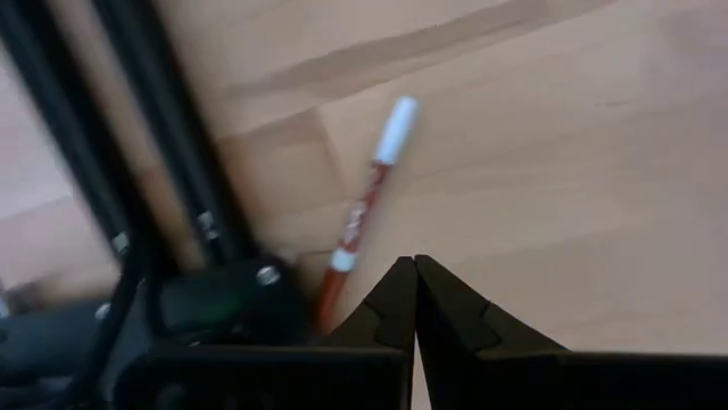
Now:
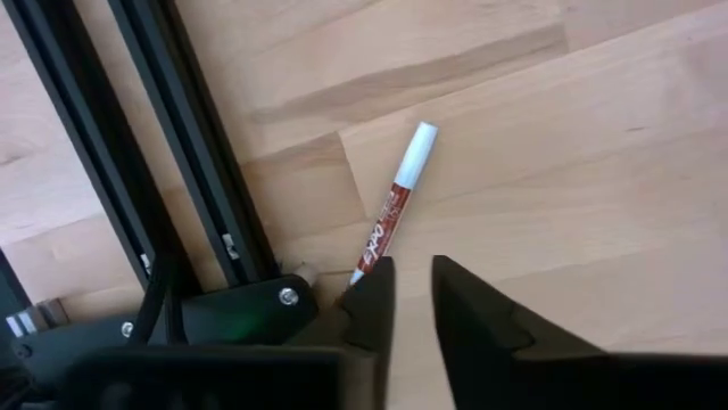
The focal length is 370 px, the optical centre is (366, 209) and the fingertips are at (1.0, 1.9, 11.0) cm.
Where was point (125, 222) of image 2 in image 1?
[98, 204]
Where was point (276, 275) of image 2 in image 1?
[255, 254]
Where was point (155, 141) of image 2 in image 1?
[128, 120]
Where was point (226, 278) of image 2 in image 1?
[204, 259]
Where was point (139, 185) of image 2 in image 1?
[111, 165]
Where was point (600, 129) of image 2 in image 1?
[582, 102]
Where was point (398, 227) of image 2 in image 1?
[379, 204]
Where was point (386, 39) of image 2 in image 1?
[366, 9]
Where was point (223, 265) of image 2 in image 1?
[200, 246]
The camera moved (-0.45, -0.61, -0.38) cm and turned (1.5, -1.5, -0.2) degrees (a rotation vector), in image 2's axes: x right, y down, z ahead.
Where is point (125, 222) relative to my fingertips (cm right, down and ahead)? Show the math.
Match in image 1: (98, 204)
Lens distortion: small, but the shift is too small to rely on once the turn is undone
Estimated depth: about 19.6 cm
Right of the camera = (x - centre x) * depth / focal length = (125 - 366) * 19.6 / 370 = -12.8 cm
Down from the camera = (y - centre y) * depth / focal length = (222 - 209) * 19.6 / 370 = 0.7 cm
Offset = (right, down, depth) - fingertips = (-12.8, 0.7, 19.6) - (1.0, 1.9, 11.0) = (-13.8, -1.2, 8.6) cm
Is that point where the fingertips would close? no
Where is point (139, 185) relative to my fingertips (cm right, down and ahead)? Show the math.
Match in image 1: (111, 165)
Lens distortion: small
Corrected for the turn = (111, 165) rotated by (-1.5, 1.5, 0.2) degrees = (126, 175)
Parallax in x = 126 - 139 = -13 px
Pixels from centre = 126 - 366 = -240 px
Depth = (focal length * move right - pixels from centre * move ahead) / parallax = (370 * (-0.45) - (-240) * (-0.38)) / (-13) = (-166.5 - 91.2) / (-13) = -257.7 / (-13) = 19.8 cm
Right of the camera: about -12.3 cm
Down from the camera: about -1.3 cm
Offset = (right, down, depth) - fingertips = (-12.3, -1.3, 19.8) - (1.0, 1.9, 11.0) = (-13.3, -3.2, 8.8) cm
Is that point where the fingertips would close? no
